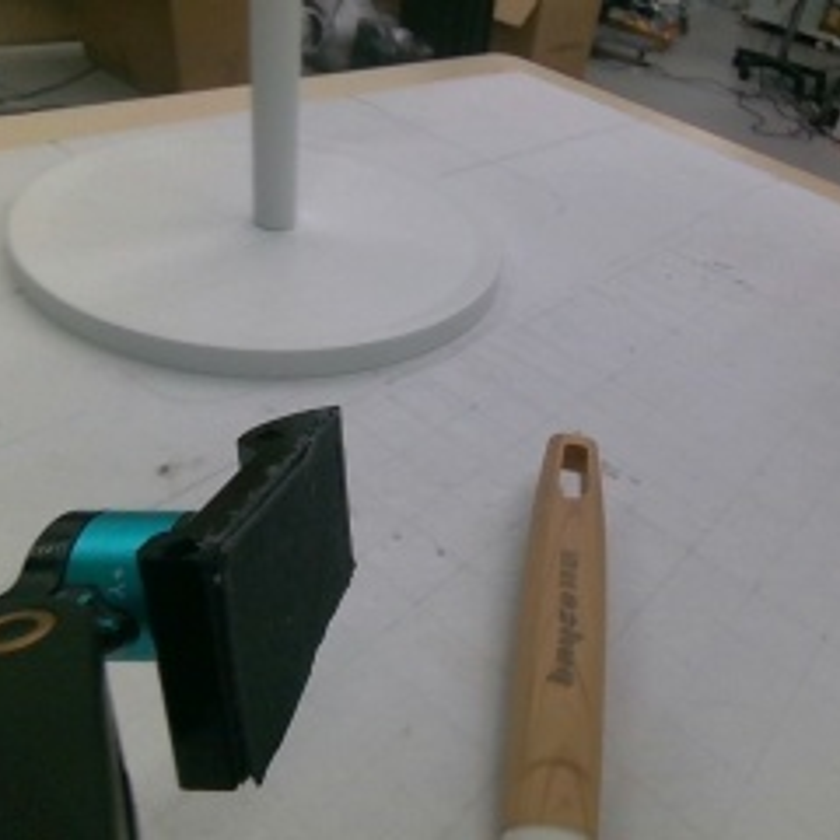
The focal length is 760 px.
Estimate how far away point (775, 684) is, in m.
0.216
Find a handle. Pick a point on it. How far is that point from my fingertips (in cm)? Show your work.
Where the fingertips would meet: at (597, 469), depth: about 11.4 cm
Handle: at (561, 645), depth: about 18.7 cm
Forward = object depth - fingertip depth = 18.7 - 11.4 = 7.3 cm
Right of the fingertips: about -0.2 cm
Down from the fingertips: about 4.8 cm
Distance = sqrt(forward^2 + right^2 + down^2) = sqrt(7.3^2 + (-0.2)^2 + 4.8^2) = 8.7 cm
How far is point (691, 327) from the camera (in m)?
0.366
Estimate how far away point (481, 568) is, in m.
0.229
